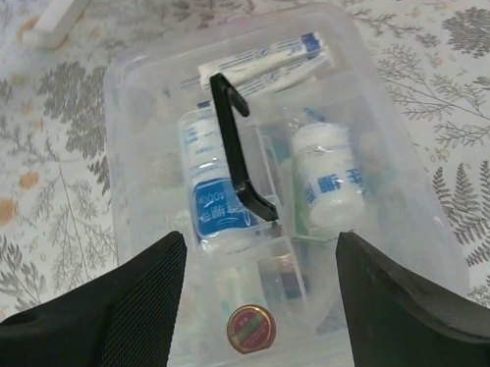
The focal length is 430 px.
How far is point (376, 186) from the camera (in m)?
0.220
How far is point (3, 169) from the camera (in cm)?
43.9
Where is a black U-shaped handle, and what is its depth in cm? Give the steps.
Location: (229, 101)
Opposite edges: (220, 73), (260, 217)
Span in pixels = sqrt((260 - 220)**2 + (217 - 73)**2) = 149 px
Real span ~ 7.9 cm
Depth = focal length * real span / span in pixels = 430 * 7.9 / 149 = 22.8 cm
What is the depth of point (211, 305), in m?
0.225
